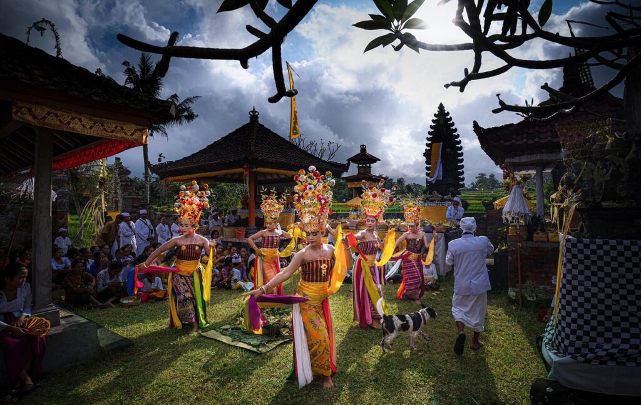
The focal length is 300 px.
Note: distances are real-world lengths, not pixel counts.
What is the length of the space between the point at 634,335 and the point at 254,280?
6.05 m

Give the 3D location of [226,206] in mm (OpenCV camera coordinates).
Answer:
(-8073, 378, 26156)

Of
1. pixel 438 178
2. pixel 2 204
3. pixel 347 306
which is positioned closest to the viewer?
pixel 347 306

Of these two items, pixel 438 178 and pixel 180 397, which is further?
pixel 438 178

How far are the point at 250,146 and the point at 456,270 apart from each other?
9.23 metres

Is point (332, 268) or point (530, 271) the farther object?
point (530, 271)

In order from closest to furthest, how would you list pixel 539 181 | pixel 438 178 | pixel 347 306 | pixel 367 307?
pixel 367 307 < pixel 347 306 < pixel 539 181 < pixel 438 178

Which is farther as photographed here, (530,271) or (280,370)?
(530,271)

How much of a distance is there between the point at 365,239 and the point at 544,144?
585cm

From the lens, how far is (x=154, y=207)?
1089 inches

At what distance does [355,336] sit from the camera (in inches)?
202

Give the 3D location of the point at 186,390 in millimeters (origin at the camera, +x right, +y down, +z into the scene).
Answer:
(-1612, 2273, 3658)

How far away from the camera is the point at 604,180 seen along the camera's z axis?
7.45 ft

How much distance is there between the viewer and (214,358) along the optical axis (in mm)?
4414

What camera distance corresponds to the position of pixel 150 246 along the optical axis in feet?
28.2

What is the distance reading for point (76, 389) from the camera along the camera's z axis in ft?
12.0

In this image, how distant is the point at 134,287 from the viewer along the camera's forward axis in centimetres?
534

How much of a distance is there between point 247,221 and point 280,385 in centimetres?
1045

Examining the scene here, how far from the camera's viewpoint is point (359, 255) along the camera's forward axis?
18.6 feet

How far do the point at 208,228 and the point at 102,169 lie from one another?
6.01 m

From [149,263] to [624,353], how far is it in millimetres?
5991

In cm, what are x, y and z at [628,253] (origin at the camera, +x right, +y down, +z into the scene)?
(213, 35, 210)

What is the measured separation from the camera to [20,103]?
355 centimetres
